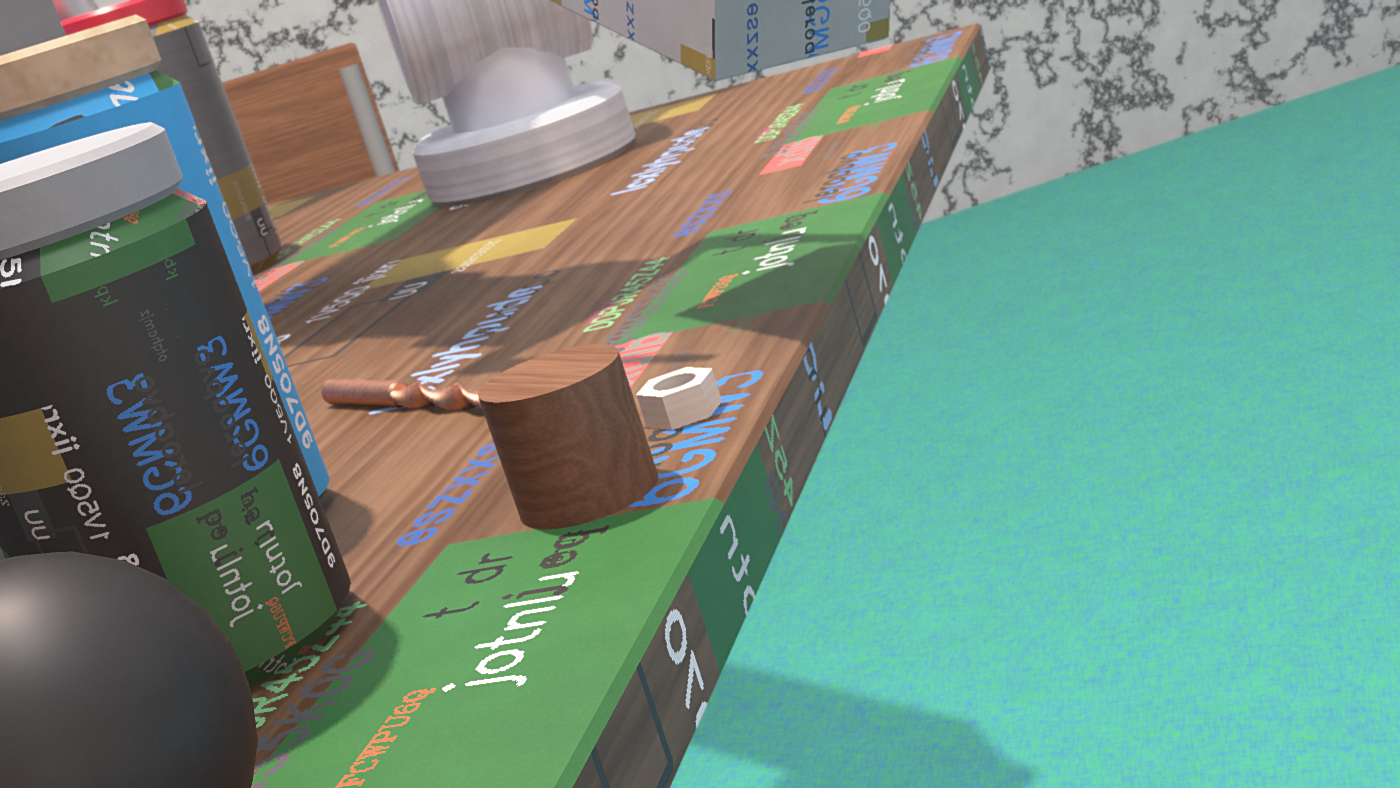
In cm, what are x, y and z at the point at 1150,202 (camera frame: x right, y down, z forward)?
(96.2, -40.9, 370.4)

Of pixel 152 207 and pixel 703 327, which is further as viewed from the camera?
pixel 703 327

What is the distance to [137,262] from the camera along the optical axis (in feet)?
1.180

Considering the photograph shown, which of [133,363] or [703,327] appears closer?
[133,363]

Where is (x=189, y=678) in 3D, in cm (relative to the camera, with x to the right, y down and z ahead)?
(-8.3, 4.6, 28.3)

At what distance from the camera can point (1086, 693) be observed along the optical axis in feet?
6.235

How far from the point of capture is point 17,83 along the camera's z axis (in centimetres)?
43.3

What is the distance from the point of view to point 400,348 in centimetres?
66.1

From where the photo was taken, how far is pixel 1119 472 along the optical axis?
2430 mm

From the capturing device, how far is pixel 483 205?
923 mm

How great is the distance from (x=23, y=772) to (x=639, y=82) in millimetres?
3717

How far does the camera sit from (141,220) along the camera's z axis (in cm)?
36.4

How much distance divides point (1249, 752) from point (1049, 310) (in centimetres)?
158.5

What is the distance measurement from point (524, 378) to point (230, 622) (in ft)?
0.317

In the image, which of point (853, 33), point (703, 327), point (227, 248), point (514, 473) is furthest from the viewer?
point (703, 327)

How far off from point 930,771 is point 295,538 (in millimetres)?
1537

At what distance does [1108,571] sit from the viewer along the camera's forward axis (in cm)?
215.7
